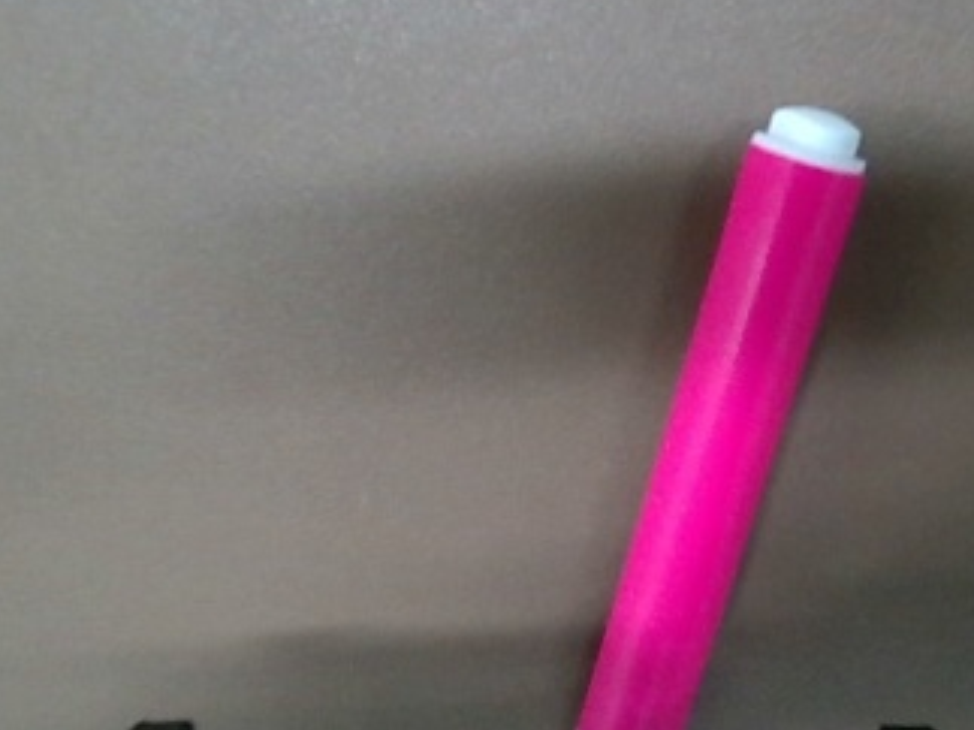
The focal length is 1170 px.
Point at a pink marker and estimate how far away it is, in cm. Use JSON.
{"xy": [800, 176], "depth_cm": 14.3}
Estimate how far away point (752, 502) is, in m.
0.16
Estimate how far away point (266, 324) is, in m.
0.17
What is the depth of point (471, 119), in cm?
16.0
